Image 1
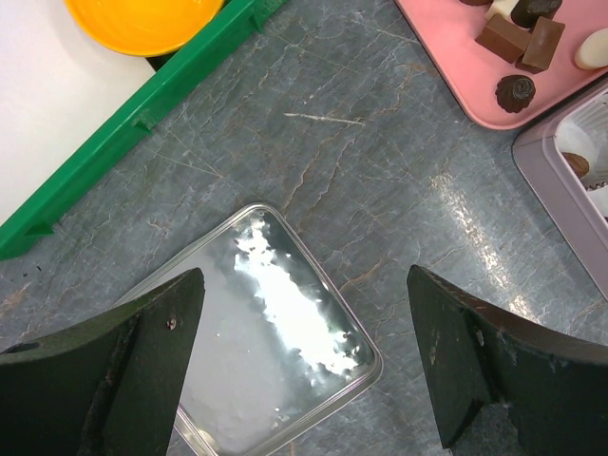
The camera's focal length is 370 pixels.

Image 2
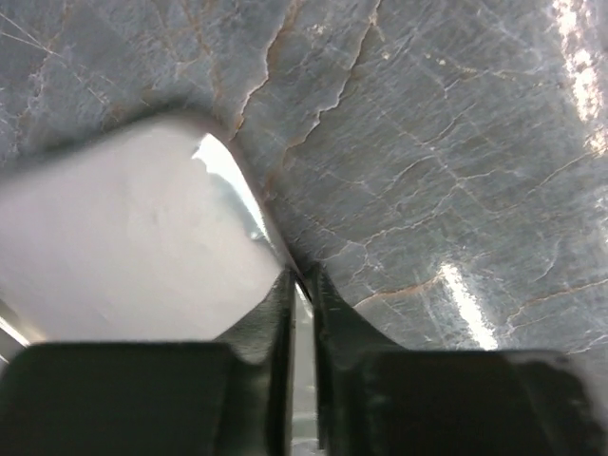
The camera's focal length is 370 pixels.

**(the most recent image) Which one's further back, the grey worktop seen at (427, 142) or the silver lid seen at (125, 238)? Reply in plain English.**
The silver lid is farther.

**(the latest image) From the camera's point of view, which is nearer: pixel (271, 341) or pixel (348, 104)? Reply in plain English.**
Closer: pixel (271, 341)

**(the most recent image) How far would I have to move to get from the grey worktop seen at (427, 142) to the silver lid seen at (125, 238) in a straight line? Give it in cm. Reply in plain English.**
They're about 12.3 cm apart.

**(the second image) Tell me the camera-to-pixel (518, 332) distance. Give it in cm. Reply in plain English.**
15.1 cm from the camera.

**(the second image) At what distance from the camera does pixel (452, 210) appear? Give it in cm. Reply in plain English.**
The camera is 12.4 cm from pixel (452, 210).

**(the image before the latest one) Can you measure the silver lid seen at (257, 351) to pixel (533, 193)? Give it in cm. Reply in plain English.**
Somewhere around 27.0 cm.

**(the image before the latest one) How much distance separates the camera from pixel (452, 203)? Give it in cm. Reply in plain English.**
Approximately 31.1 cm.

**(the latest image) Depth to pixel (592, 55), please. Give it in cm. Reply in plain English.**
Estimated at 9.3 cm.

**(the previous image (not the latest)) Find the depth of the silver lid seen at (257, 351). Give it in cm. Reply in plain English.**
The depth is 32.6 cm.

